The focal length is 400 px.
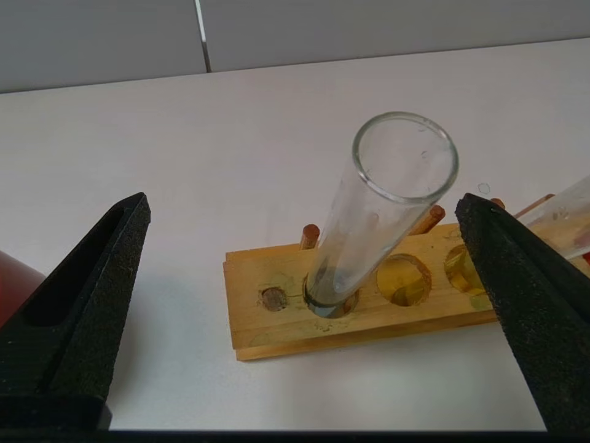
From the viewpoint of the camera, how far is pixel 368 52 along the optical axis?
33.0 centimetres

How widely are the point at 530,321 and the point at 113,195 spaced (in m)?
0.255

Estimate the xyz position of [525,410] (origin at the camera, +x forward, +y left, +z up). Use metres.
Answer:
(0.234, -0.131, -0.108)

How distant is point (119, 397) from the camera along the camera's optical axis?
219 mm

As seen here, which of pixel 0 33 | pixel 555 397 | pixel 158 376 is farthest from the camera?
pixel 0 33

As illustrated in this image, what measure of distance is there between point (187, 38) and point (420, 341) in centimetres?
26.0

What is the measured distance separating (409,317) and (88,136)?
0.843 feet

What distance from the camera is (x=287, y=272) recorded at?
0.536 ft

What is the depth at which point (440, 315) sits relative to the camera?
0.163m

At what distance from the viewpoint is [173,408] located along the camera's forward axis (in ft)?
0.719

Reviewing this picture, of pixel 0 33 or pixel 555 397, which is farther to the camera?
pixel 0 33

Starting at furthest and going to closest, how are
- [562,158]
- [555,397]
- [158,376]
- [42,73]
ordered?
[562,158] > [42,73] > [158,376] > [555,397]

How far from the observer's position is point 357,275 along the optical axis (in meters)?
0.111

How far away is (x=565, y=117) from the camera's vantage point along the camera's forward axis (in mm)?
325

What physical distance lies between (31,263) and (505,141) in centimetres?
34.9

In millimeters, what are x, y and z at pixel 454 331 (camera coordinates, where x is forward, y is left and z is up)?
(249, -97, -67)

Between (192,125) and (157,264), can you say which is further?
(192,125)

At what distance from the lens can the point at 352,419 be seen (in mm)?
225

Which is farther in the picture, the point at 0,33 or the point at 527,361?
the point at 0,33

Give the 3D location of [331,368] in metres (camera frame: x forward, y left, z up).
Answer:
(0.235, -0.021, -0.086)

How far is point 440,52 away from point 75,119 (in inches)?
11.96

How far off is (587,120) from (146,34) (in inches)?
13.57

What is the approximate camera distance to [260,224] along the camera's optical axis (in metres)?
0.268
